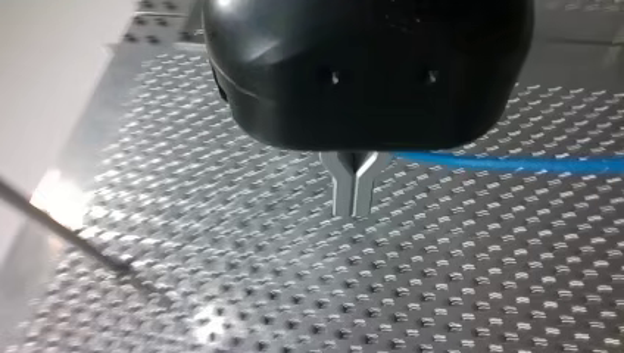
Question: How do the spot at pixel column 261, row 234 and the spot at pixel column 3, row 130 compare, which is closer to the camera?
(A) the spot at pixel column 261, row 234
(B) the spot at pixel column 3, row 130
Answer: (A) the spot at pixel column 261, row 234

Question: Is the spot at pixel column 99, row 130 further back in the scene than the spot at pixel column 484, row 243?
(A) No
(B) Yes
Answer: (B) Yes

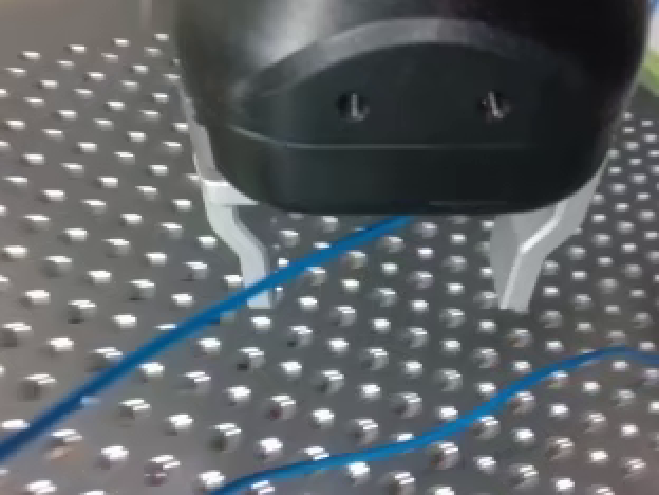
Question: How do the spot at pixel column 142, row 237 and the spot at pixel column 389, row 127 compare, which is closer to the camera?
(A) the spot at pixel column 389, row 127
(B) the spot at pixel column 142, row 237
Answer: (A) the spot at pixel column 389, row 127

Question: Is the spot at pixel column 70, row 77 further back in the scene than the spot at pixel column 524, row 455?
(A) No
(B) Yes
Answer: (B) Yes

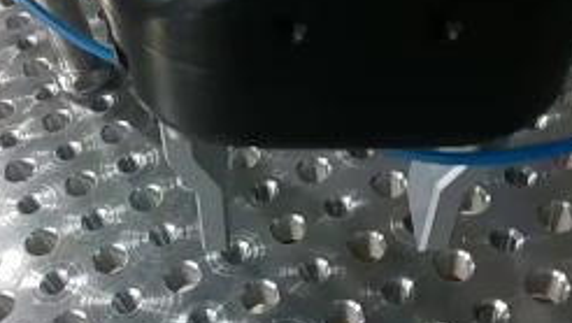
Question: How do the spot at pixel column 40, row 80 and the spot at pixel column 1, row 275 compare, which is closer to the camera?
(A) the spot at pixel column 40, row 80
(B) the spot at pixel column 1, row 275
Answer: (B) the spot at pixel column 1, row 275

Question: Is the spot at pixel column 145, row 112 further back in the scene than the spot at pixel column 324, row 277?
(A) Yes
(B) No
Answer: (A) Yes

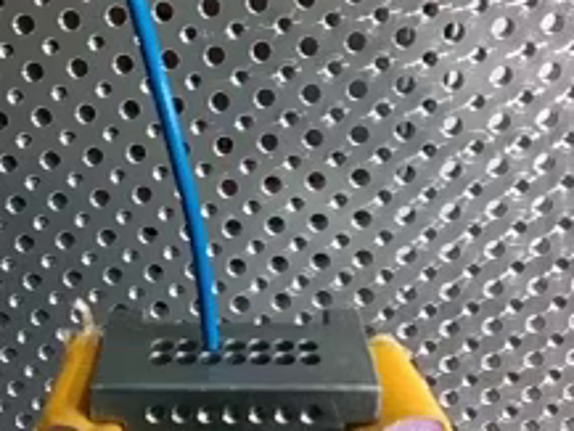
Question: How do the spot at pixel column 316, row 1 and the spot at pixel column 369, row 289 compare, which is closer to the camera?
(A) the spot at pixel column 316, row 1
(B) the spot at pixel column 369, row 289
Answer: (A) the spot at pixel column 316, row 1

